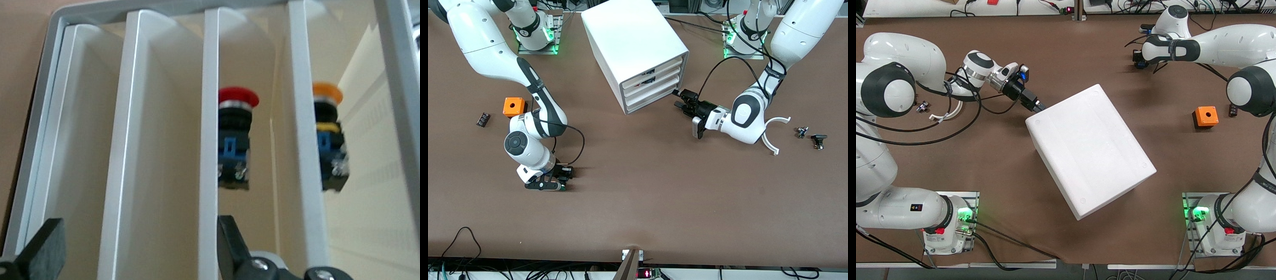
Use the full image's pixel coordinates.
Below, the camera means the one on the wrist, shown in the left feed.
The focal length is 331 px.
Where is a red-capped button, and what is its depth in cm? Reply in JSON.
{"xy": [237, 127], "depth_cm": 25.5}
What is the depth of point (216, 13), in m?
0.272
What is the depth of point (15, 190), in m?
0.264
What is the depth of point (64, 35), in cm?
30.5
